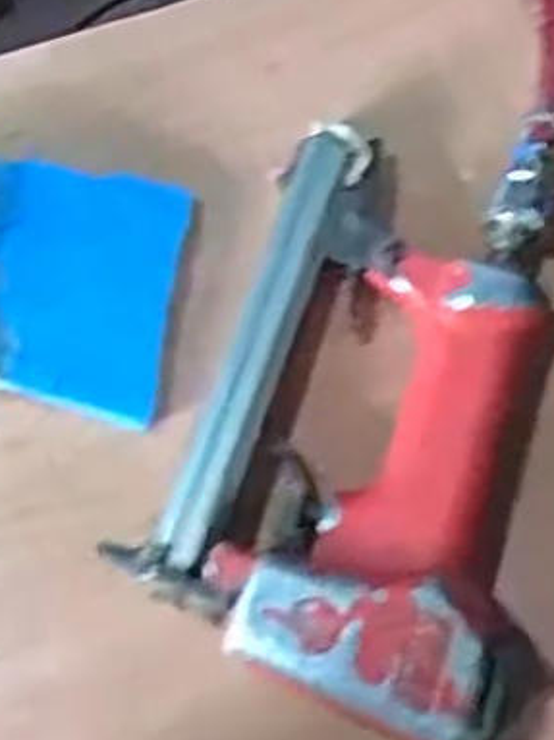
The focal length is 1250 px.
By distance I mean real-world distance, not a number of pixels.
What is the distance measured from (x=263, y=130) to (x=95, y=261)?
0.092m

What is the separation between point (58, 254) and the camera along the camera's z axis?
483 millimetres

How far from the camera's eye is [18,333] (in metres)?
0.475

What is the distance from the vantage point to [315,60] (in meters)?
0.526

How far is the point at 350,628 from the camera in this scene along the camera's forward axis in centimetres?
43.4

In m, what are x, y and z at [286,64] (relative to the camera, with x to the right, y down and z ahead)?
(0.005, -0.131, 0.525)

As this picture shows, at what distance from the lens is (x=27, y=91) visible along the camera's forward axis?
1.701 ft

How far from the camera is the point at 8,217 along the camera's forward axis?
47.9cm

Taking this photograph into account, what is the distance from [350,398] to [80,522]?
11.4cm

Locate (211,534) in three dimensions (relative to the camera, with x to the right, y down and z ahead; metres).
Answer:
(-0.024, 0.057, 0.454)

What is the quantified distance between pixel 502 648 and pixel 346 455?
97 millimetres

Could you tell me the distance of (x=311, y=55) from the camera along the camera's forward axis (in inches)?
20.77

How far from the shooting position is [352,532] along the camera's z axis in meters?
0.452

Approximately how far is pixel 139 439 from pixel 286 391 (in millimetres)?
59

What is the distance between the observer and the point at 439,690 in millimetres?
429

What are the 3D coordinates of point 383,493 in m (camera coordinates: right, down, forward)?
(0.037, 0.042, 0.457)

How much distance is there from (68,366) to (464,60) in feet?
0.697
